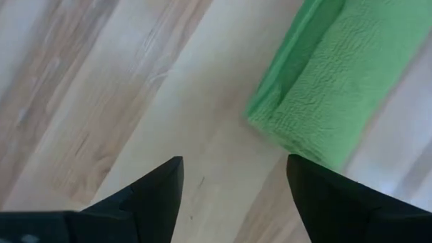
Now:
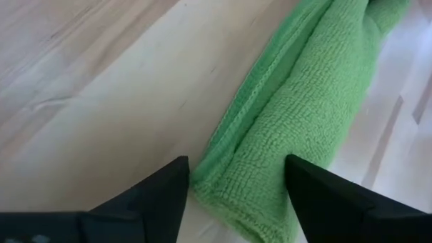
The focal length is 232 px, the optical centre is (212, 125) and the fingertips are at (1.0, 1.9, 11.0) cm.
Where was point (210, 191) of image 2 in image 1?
[263, 122]
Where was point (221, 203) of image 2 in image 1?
[272, 131]
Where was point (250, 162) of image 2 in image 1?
[299, 100]
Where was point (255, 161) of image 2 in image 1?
[304, 99]
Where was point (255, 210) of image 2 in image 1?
[299, 138]
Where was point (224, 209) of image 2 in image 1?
[275, 136]
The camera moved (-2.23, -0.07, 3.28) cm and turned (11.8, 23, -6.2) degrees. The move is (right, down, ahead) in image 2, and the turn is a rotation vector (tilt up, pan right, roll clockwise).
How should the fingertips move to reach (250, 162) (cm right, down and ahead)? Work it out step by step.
Same point in image 1: (299, 100)
Lens distortion: small
Corrected for the turn = (299, 100) rotated by (-11.8, -23, 6.2) degrees = (202, 153)
Disparity in x = 202 - 250 = -48 px
Pixels from centre = 202 - 212 = -10 px
Depth = (focal length · move right - pixels from centre · move ahead) / disparity = (232 · (-2.23) - (-10) · 3.28) / (-48) = (-517.36 - (-32.8)) / (-48) = -484.56 / (-48) = 10.1 cm
Right of the camera = (x - centre x) · depth / focal length = (250 - 212) · 10.1 / 232 = 1.7 cm
Down from the camera = (y - centre y) · depth / focal length = (162 - 125) · 10.1 / 232 = 1.6 cm
Offset = (right, down, depth) - fingertips = (1.7, 1.6, 10.1) - (1.0, 1.9, 11.0) = (0.7, -0.3, -0.9) cm
Between the fingers? yes
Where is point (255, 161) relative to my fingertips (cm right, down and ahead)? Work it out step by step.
Same point in image 1: (304, 99)
Lens distortion: small
Corrected for the turn = (304, 99) rotated by (-11.8, -23, 6.2) degrees = (206, 152)
Disparity in x = 206 - 255 = -49 px
Pixels from centre = 206 - 212 = -6 px
Depth = (focal length · move right - pixels from centre · move ahead) / disparity = (232 · (-2.23) - (-6) · 3.28) / (-49) = (-517.36 - (-19.68)) / (-49) = -497.68 / (-49) = 10.2 cm
Right of the camera = (x - centre x) · depth / focal length = (255 - 212) · 10.2 / 232 = 1.9 cm
Down from the camera = (y - centre y) · depth / focal length = (161 - 125) · 10.2 / 232 = 1.6 cm
Offset = (right, down, depth) - fingertips = (1.9, 1.6, 10.2) - (1.0, 1.9, 11.0) = (0.9, -0.3, -0.8) cm
Between the fingers? yes
